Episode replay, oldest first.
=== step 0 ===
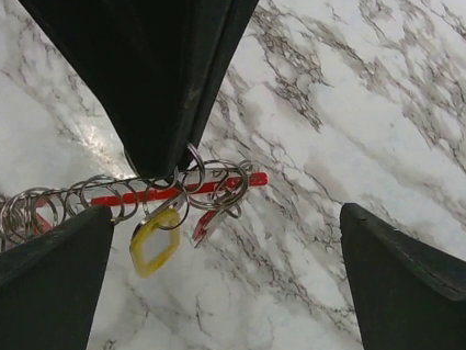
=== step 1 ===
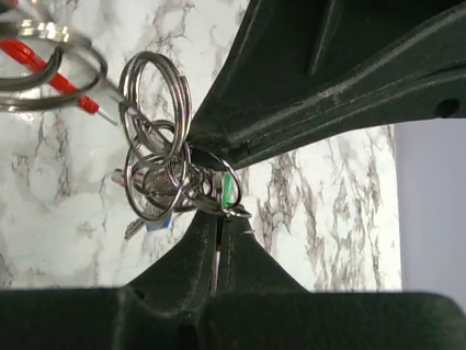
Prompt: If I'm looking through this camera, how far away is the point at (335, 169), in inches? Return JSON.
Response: {"estimate_in": 27.2}

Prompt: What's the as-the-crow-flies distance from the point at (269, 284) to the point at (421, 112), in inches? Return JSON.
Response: {"estimate_in": 3.2}

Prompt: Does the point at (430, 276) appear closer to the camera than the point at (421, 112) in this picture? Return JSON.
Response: {"estimate": false}

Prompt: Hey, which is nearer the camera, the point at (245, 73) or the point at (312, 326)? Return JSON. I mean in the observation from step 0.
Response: {"estimate": "point at (312, 326)"}

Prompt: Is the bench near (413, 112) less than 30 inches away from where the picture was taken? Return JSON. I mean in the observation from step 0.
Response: {"estimate": true}

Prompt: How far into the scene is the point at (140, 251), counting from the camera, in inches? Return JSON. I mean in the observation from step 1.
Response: {"estimate_in": 17.6}

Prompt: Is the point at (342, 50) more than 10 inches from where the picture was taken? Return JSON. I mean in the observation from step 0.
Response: {"estimate": true}

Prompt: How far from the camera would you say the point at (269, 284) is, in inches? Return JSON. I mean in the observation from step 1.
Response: {"estimate_in": 3.2}

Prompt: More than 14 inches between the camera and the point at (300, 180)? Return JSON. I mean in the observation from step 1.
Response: {"estimate": true}

